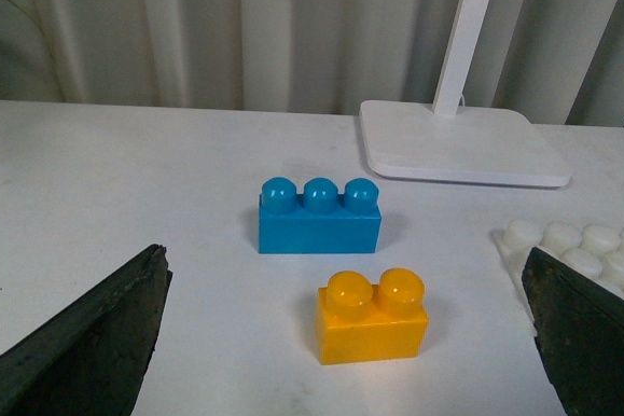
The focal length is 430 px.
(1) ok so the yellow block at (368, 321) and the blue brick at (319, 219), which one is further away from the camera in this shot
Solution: Farther: the blue brick
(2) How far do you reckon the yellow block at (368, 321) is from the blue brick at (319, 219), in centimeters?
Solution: That's roughly 10.0 cm.
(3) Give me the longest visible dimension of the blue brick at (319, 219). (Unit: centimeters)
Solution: It's about 9.5 cm long.
